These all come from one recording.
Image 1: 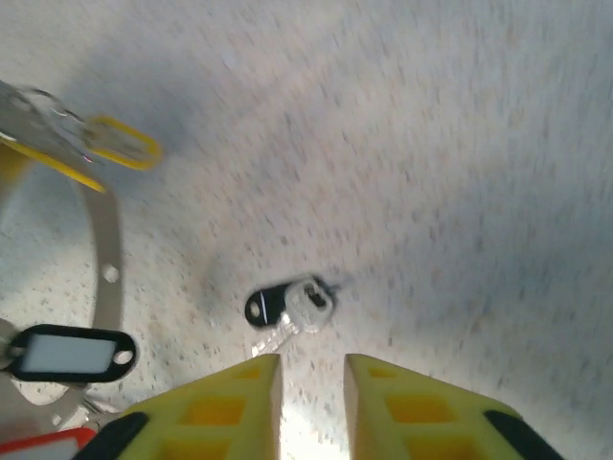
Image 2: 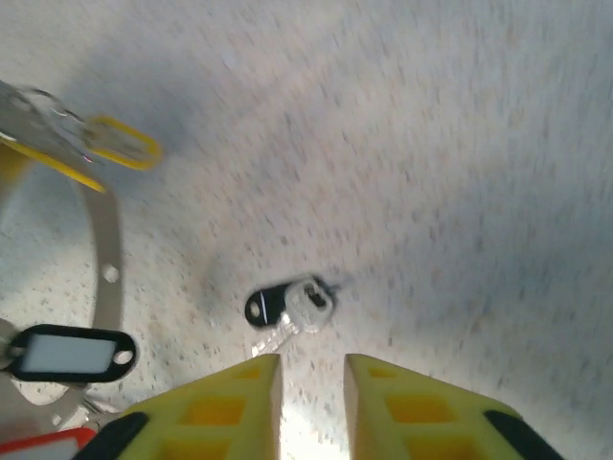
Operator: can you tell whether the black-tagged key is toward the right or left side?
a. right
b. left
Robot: b
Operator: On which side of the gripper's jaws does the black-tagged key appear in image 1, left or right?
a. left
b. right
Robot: a
